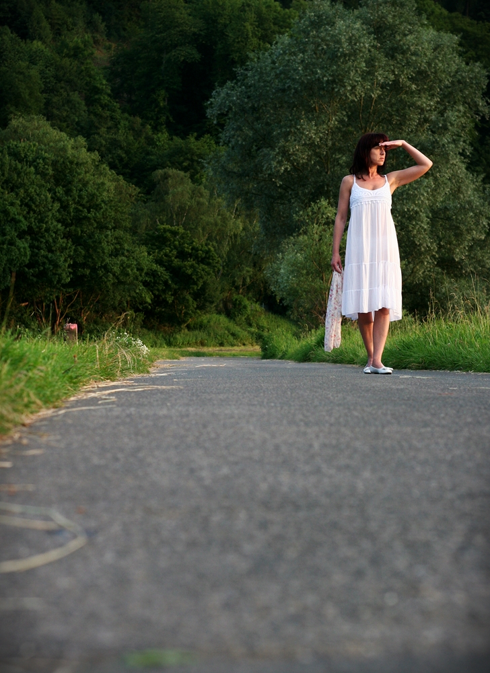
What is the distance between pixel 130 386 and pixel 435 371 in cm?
386

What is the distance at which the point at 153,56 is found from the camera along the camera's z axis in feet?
194

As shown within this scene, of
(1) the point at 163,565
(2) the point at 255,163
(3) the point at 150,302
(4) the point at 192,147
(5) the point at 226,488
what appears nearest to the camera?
(1) the point at 163,565

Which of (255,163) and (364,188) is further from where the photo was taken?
(255,163)

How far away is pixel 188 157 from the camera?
52.9 meters

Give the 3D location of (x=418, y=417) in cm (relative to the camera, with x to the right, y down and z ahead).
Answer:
(76, 35, 338)

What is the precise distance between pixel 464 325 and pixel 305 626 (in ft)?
27.5

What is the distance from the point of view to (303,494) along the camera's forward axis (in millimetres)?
2018

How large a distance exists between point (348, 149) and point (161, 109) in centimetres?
3315

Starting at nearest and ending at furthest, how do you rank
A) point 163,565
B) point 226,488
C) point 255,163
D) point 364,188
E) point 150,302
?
point 163,565
point 226,488
point 364,188
point 255,163
point 150,302

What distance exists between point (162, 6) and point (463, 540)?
207 ft

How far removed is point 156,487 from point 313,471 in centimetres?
48

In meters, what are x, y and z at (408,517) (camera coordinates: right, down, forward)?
(0.38, 0.42, 1.81)

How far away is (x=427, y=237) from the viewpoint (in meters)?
26.1

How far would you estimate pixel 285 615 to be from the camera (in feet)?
4.20

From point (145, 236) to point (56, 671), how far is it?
47.2 m

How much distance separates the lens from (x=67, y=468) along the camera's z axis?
227 centimetres

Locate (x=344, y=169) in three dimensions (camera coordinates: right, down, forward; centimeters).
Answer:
(361, -604, 2814)

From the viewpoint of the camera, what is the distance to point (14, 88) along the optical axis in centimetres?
5134

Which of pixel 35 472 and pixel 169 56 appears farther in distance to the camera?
pixel 169 56

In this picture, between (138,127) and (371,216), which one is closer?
(371,216)

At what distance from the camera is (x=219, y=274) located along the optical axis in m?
52.1

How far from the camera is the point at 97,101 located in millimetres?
57219
